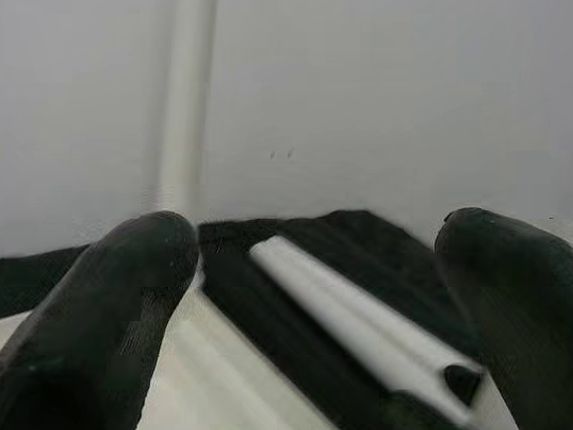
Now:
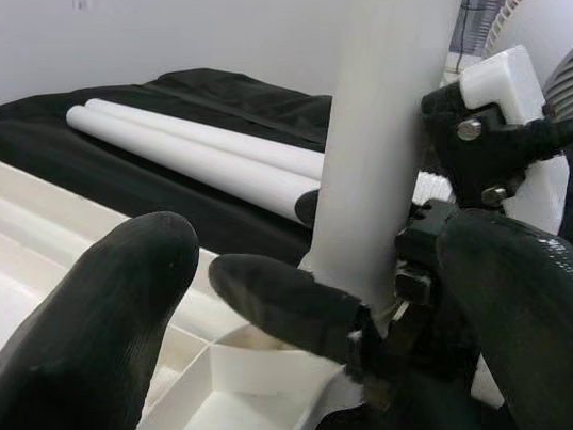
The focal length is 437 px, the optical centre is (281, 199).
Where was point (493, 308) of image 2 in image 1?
on the gripper
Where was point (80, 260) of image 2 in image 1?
on the gripper
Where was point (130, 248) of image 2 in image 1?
on the gripper
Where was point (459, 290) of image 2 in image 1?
on the gripper
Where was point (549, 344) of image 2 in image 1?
on the gripper
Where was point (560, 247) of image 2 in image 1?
on the gripper
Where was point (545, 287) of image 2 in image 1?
on the gripper
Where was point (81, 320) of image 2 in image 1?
on the gripper
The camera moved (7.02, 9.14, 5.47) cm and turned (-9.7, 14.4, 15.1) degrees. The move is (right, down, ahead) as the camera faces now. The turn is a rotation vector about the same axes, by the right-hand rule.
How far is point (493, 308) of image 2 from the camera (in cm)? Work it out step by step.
Same point in image 1: it moves with the camera, so can't triangulate
Depth ≈ 7.9 cm
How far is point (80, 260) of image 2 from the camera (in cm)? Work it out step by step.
Same point in image 1: it moves with the camera, so can't triangulate
Depth ≈ 7.2 cm
